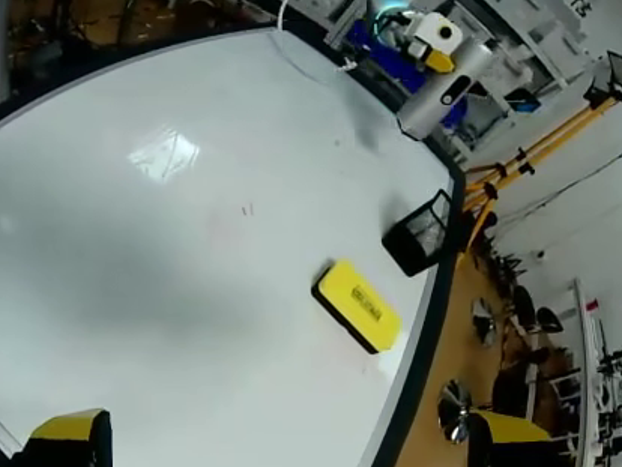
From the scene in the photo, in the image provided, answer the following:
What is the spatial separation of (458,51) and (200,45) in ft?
1.388

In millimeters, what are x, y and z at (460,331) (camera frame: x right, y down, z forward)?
(968, 590, 1799)

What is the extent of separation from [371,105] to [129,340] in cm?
67.5

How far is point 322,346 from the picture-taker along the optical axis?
31.3 cm

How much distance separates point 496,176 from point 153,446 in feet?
7.661

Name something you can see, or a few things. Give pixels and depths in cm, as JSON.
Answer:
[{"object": "eraser", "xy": [361, 308], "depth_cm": 33.3}, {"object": "holder", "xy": [418, 231], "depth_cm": 41.3}]

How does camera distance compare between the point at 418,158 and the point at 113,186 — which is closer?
the point at 113,186

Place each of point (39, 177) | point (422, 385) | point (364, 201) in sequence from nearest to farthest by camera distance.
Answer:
point (39, 177) → point (422, 385) → point (364, 201)

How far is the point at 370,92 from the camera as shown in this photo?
73.4cm

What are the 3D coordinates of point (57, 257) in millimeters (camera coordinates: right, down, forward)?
(-221, 12, 213)

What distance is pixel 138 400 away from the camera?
0.197m

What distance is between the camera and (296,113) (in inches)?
19.82

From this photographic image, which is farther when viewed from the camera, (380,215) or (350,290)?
(380,215)

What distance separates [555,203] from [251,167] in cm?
268.8

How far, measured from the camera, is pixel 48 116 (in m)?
0.265

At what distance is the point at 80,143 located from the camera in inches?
10.82

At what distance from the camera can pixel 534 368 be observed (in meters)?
2.017

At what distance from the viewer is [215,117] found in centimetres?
39.9
